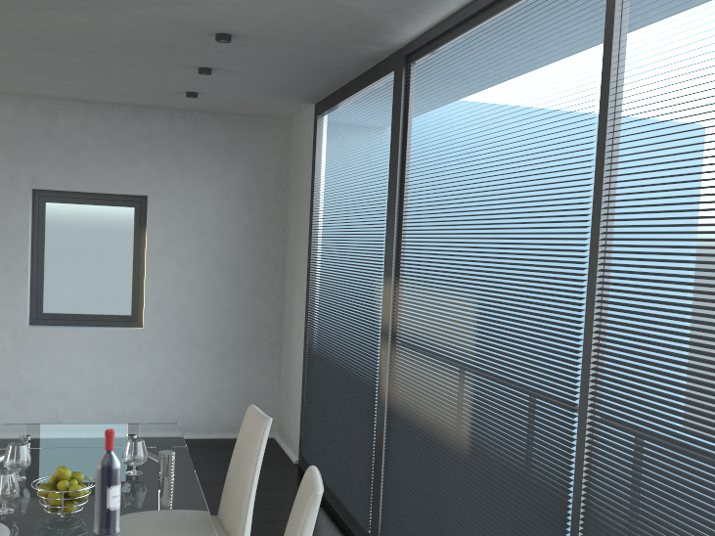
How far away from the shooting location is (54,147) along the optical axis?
6.83m

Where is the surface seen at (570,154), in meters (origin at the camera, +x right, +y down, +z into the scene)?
(0.70, -0.37, 2.86)

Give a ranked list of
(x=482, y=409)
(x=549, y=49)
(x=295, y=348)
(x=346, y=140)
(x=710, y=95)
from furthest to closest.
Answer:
(x=295, y=348) > (x=346, y=140) > (x=482, y=409) > (x=549, y=49) > (x=710, y=95)

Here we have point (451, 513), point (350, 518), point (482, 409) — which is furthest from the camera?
point (350, 518)

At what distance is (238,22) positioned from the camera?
13.8 ft

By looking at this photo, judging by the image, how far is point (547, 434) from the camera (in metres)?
2.85

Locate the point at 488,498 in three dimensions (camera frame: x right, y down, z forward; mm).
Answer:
(495, 871, 3249)

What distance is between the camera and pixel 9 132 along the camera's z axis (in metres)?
6.74

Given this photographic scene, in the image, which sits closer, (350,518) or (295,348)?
(350,518)

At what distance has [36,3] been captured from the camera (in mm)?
4010

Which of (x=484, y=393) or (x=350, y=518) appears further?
(x=350, y=518)

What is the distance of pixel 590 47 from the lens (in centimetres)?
271

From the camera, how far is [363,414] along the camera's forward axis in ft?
16.0

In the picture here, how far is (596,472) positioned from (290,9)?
2.43 meters

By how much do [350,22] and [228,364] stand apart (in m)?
3.88

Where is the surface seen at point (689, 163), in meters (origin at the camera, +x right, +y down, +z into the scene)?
(0.84, -0.26, 2.23)

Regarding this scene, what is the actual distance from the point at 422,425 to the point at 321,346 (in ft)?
6.79

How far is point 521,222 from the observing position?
123 inches

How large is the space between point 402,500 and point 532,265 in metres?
1.68

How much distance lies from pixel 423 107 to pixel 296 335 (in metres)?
2.93

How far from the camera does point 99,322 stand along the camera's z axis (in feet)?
23.5

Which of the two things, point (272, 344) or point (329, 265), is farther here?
point (272, 344)

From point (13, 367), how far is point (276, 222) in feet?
7.89
